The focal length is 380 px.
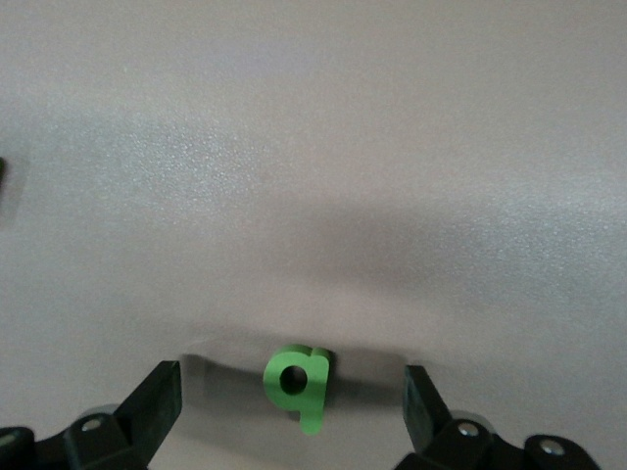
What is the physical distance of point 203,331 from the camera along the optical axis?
0.492 ft

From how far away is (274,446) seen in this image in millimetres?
154

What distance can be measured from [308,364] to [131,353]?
0.236 feet

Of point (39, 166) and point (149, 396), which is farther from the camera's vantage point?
point (39, 166)

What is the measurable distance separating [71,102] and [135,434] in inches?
4.77

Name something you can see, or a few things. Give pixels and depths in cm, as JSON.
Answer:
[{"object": "green letter", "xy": [299, 377], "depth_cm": 15.0}]

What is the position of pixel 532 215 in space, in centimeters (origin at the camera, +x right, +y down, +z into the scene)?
(8.0, -0.9, 14.1)

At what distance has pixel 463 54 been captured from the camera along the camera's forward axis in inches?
5.34

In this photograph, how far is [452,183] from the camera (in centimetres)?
14.0

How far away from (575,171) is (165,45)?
158mm

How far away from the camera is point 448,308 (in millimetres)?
145

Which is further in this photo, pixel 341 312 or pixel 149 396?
pixel 341 312

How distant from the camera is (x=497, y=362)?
14.7cm

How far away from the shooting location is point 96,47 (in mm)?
141

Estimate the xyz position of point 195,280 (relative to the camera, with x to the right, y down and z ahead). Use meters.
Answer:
(-0.047, 0.016, 0.148)

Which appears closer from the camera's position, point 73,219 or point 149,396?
point 149,396

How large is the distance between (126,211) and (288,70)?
82 mm

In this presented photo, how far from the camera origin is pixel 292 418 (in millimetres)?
152
